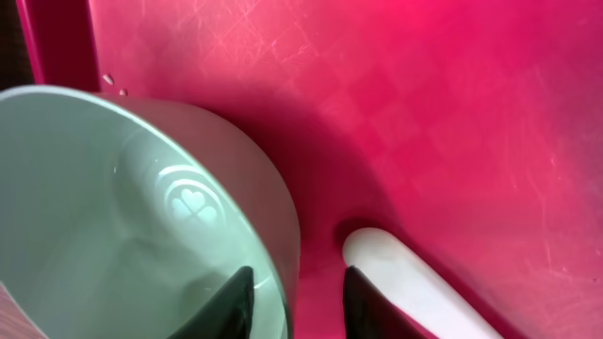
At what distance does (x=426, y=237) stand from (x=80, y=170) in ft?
0.430

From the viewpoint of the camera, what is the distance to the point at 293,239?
103 mm

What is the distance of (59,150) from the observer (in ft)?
0.341

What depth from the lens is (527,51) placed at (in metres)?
0.080

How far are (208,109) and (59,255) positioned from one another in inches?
3.33

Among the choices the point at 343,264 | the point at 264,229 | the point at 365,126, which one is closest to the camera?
the point at 264,229

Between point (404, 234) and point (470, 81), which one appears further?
point (404, 234)

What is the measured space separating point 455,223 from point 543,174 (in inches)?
1.13

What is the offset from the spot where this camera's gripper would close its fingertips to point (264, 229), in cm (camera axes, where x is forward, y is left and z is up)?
(-1.9, 0.8, 2.0)

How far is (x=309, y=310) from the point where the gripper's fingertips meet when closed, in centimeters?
5.1

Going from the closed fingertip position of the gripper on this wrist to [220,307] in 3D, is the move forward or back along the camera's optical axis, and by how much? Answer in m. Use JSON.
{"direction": "back", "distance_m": 0.029}

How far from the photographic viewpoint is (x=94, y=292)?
0.425 ft

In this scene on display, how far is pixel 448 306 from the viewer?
0.108m

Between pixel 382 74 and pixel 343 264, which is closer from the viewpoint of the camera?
pixel 382 74

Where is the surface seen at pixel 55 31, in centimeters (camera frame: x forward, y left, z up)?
(10.7, 8.6, 4.9)

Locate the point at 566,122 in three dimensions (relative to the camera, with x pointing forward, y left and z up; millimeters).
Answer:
(83, -74, 13)

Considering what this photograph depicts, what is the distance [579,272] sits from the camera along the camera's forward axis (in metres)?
0.096

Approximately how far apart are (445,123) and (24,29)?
143 millimetres

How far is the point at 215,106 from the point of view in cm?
11.4

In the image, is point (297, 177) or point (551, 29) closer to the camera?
point (551, 29)

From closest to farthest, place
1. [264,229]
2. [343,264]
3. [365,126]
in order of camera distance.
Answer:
[264,229] < [365,126] < [343,264]

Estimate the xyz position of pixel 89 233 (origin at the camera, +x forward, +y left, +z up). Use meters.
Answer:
(0.129, 0.089, -0.027)

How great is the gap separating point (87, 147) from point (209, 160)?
0.068m

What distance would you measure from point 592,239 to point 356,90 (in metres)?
0.085

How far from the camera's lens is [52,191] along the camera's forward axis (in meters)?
0.112

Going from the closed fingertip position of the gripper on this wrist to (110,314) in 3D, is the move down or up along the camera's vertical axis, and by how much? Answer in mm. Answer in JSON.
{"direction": "down", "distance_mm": 28}

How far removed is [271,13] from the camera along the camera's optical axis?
0.096 metres
